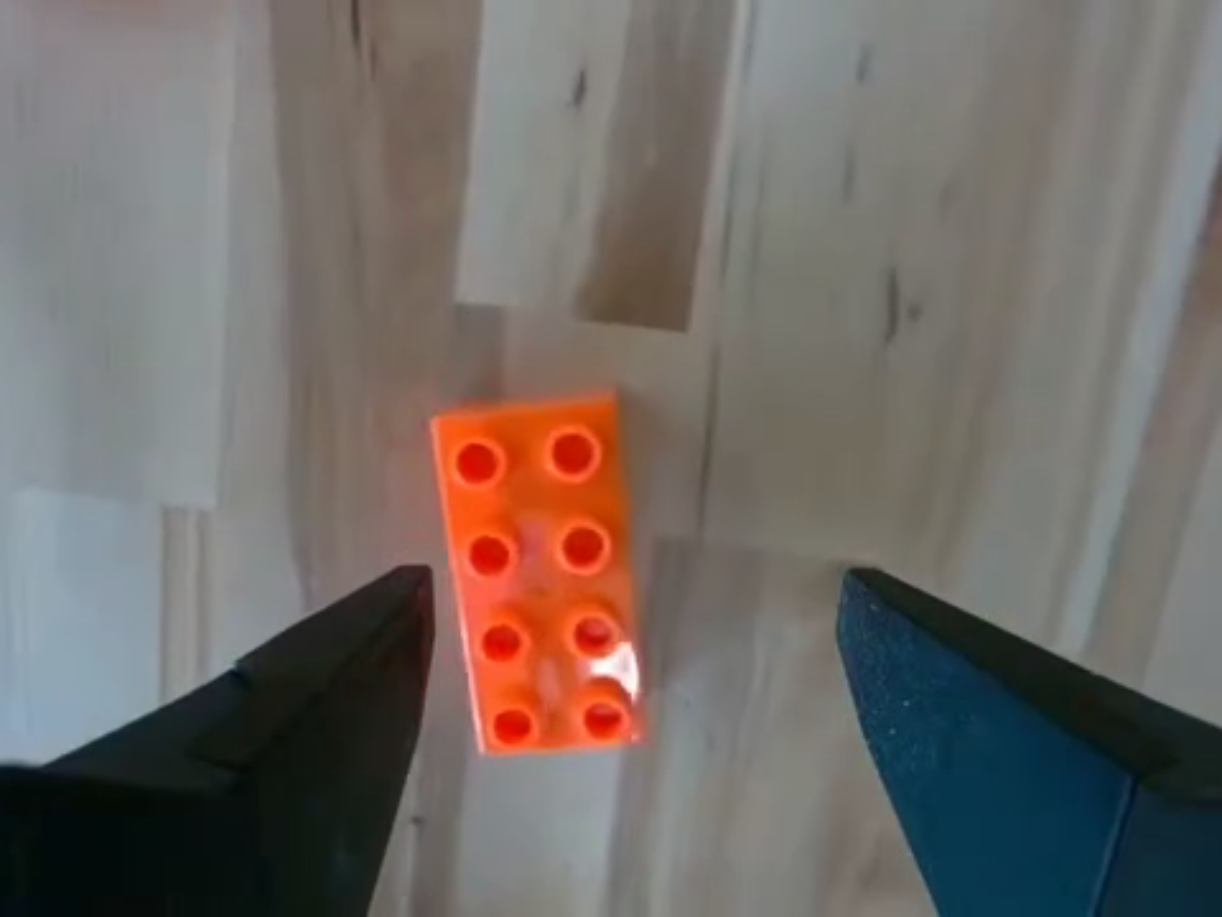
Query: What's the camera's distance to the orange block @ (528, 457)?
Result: approx. 139mm
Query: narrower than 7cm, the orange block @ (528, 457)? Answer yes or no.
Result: yes
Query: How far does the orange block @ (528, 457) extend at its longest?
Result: approx. 64mm
